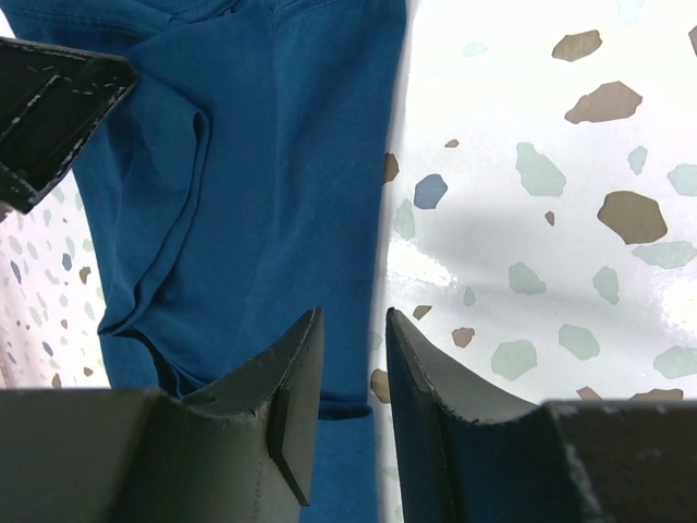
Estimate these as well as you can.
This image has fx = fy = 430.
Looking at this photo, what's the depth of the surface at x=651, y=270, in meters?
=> 0.143 meters.
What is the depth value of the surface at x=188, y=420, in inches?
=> 1.6 inches.
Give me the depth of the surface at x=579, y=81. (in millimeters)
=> 137 millimeters.
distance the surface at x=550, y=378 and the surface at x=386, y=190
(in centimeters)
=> 10.2 centimeters.
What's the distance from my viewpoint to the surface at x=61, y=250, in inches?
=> 12.7 inches.
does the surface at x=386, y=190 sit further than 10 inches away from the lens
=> No.
